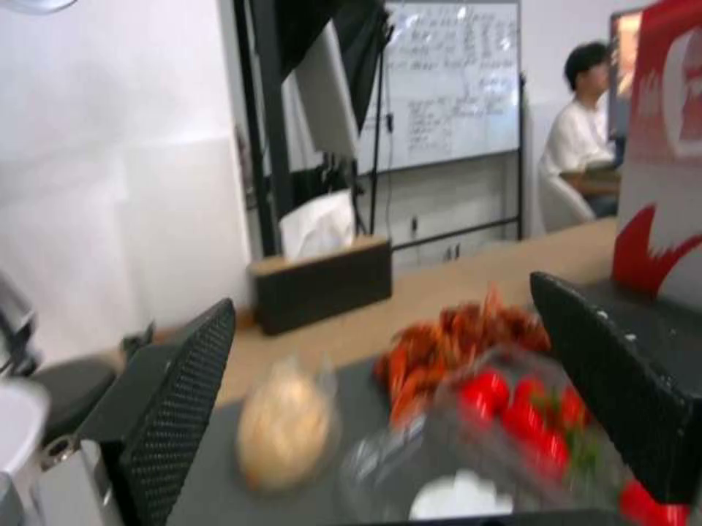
- How far do you reckon the point at (142, 77) is from the point at (611, 171) (centimetres)? Round it.
- 167 cm
- Distance between the point at (415, 142) and the point at (583, 267) please
Use centimetres. Round it.
- 213 cm
- Depth reading at the point at (142, 77) (centimetres)? Round it.
- 51 cm
- Next, the distance between the point at (365, 247) and the point at (635, 243). Use centimetres. Round it.
- 38 cm
- Where along the depth axis is the point at (611, 171), counting from the camera (centimetres)? Round it.
- 145 cm
- closer one? the point at (317, 80) / the point at (635, 243)
- the point at (635, 243)
